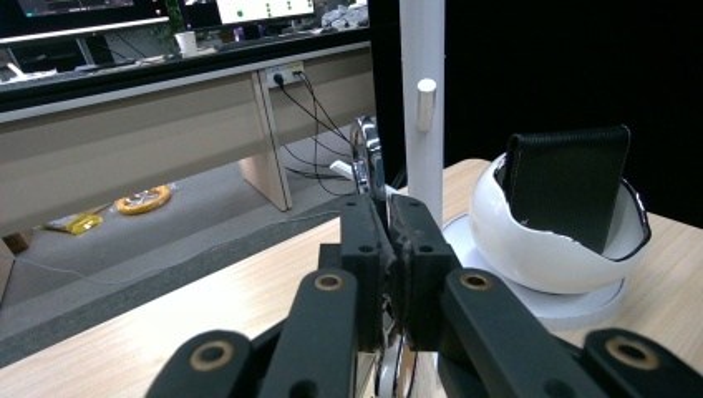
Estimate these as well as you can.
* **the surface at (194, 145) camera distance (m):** 1.5
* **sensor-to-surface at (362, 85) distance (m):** 1.8
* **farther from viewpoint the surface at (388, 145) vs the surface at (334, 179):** surface at (334, 179)
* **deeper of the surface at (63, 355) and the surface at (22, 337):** surface at (22, 337)
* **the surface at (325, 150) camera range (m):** 2.4
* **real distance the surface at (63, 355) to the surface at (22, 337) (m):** 1.4
